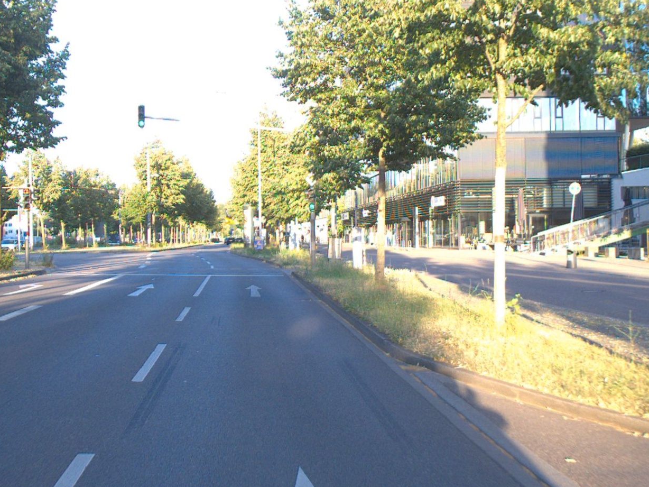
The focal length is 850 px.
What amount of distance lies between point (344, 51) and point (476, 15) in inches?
408

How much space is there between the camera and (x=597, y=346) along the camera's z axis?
10.8 m

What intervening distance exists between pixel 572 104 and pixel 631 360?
4369 mm

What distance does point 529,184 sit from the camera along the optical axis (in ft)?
215

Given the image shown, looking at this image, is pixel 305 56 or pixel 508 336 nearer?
pixel 508 336

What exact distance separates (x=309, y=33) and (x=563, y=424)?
1420 centimetres

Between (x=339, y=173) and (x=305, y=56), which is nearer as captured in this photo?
(x=305, y=56)

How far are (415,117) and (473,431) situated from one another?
501 inches

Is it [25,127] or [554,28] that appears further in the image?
[25,127]

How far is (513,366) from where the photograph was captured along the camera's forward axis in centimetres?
882

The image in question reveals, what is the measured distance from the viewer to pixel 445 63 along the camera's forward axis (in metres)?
11.6

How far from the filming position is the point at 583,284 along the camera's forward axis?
80.9ft

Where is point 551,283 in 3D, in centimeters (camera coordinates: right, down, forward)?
(659, 112, 2547)

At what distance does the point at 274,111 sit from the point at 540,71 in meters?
55.3

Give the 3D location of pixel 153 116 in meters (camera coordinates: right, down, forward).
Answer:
(-6.89, -4.86, 33.91)

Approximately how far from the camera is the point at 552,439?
254 inches

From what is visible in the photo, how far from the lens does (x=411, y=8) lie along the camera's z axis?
405 inches

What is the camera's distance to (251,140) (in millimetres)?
65218

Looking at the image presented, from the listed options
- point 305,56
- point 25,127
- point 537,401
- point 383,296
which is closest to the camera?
point 537,401

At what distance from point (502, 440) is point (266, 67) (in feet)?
48.5

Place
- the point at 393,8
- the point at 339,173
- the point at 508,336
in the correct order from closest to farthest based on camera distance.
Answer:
1. the point at 393,8
2. the point at 508,336
3. the point at 339,173

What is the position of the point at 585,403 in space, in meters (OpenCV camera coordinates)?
(2.19, 1.28, 7.38)

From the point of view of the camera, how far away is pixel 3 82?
1920 cm
